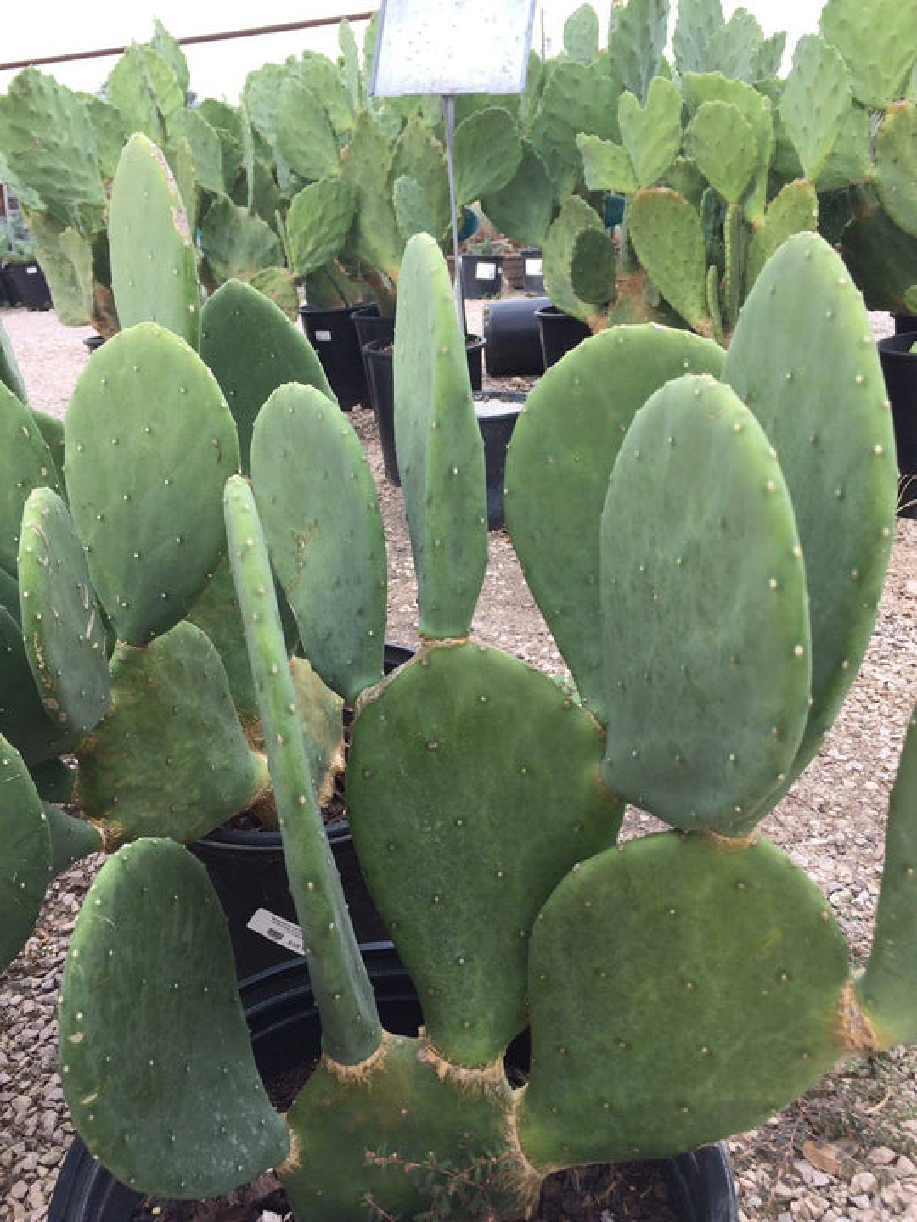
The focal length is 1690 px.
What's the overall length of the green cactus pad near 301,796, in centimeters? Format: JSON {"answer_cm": 28.9}
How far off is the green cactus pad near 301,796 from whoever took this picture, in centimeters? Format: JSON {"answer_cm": 80.5}
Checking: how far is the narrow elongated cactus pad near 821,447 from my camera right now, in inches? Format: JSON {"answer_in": 31.5}
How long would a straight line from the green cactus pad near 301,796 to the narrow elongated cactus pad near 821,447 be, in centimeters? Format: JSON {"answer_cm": 29.8}
